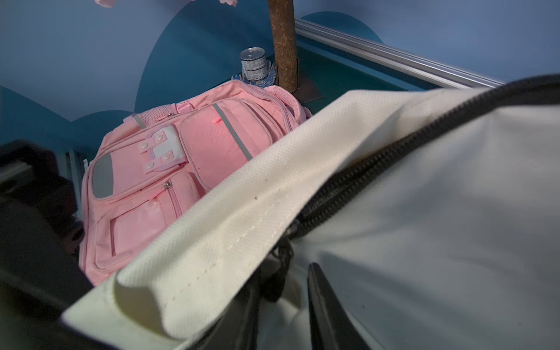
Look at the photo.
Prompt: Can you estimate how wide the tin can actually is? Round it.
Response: Approximately 7 cm.

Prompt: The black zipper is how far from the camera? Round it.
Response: The black zipper sits about 10 cm away.

